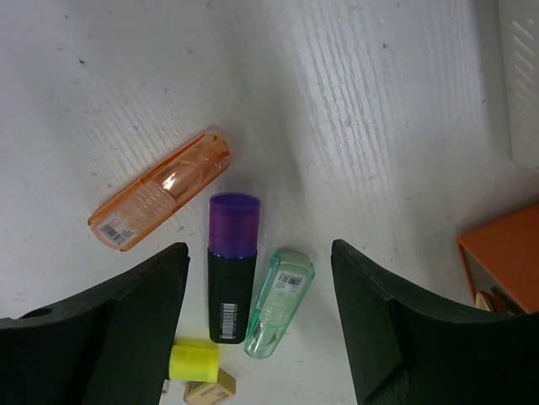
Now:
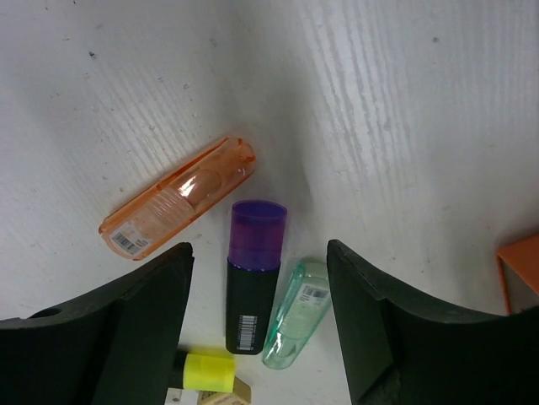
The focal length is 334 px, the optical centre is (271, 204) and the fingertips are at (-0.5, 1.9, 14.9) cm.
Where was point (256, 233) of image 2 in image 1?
[233, 222]
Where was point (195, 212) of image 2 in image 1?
[177, 204]
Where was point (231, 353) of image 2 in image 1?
[214, 343]
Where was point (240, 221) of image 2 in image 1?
[218, 212]
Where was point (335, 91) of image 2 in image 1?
[300, 92]
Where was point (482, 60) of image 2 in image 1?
[428, 62]
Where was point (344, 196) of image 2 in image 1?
[313, 188]
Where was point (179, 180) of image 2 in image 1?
[161, 174]
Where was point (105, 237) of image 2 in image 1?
[94, 228]
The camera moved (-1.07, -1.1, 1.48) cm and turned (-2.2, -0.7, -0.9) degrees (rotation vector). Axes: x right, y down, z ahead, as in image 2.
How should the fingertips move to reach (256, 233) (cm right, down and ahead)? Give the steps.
In image 1: (233, 222)
Lens distortion: small
With the camera's turn undone = (233, 222) rotated by (2.2, 0.7, 0.9) degrees = (237, 209)
Parallax in y = 209 - 233 = -24 px
Pixels from centre = 209 - 204 = 5 px
Depth = (focal length * move down - pixels from centre * move ahead) / parallax = (334 * (-1.1) - 5 * 1.48) / (-24) = (-367.4 - 7.4) / (-24) = -374.8 / (-24) = 15.6 cm
Right of the camera = (x - centre x) * depth / focal length = (256 - 271) * 15.6 / 334 = -0.7 cm
Down from the camera = (y - centre y) * depth / focal length = (233 - 204) * 15.6 / 334 = 1.4 cm
Offset = (right, down, depth) - fingertips = (-0.7, 1.4, 15.6) - (-0.5, 1.9, 14.9) = (-0.2, -0.5, 0.7) cm
If I closed now, would that point be between the fingertips? maybe
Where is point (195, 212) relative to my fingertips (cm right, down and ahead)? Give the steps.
In image 1: (177, 204)
Lens distortion: small
With the camera's turn undone = (177, 204) rotated by (2.2, 0.7, 0.9) degrees = (181, 190)
Parallax in y = 190 - 212 = -22 px
Pixels from centre = 190 - 204 = -14 px
Depth = (focal length * move down - pixels from centre * move ahead) / parallax = (334 * (-1.1) - (-14) * 1.48) / (-22) = (-367.4 - (-20.72)) / (-22) = -346.68 / (-22) = 15.8 cm
Right of the camera = (x - centre x) * depth / focal length = (195 - 271) * 15.8 / 334 = -3.6 cm
Down from the camera = (y - centre y) * depth / focal length = (212 - 204) * 15.8 / 334 = 0.4 cm
Offset = (right, down, depth) - fingertips = (-3.6, 0.4, 15.8) - (-0.5, 1.9, 14.9) = (-3.1, -1.5, 0.9) cm
If I closed now, would that point be between the fingertips? no
